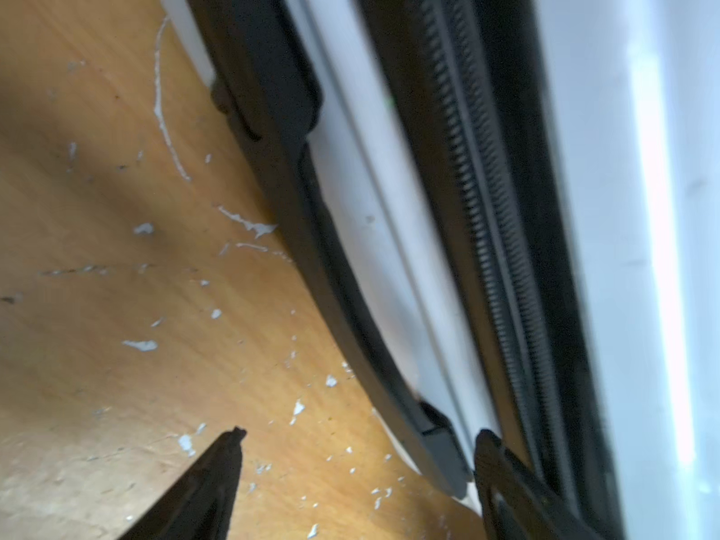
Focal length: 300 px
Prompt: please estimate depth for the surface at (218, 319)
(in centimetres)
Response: I'd estimate 14.5 centimetres.

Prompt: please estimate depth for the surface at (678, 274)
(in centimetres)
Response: I'd estimate 7.7 centimetres.

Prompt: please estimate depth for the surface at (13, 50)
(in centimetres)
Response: I'd estimate 9.4 centimetres.

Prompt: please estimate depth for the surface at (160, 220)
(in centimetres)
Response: I'd estimate 12.6 centimetres.

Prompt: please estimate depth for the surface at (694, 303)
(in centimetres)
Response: I'd estimate 7.9 centimetres.

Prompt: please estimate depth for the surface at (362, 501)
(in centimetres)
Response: I'd estimate 22.2 centimetres.

